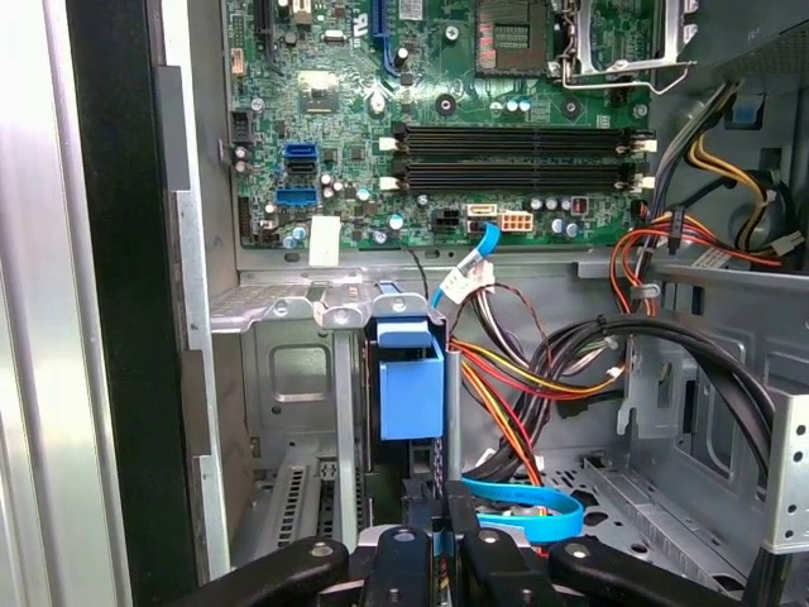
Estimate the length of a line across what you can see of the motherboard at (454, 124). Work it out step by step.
Real size ≈ 24.3 cm
Opposite edges: (230, 124), (646, 124)
Apparent size = 646 − 230 = 416 px
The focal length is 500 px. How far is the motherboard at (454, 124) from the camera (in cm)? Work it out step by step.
Depth = focal length × real size / apparent size = 500 × 24.3 / 416 = 29.2 cm
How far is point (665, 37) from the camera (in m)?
0.274
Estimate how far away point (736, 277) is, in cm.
23.1
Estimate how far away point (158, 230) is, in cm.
13.1
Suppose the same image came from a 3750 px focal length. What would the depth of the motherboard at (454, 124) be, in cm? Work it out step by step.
Depth = focal length × real size / apparent size = 3750 × 24.3 / 416 = 219.1 cm
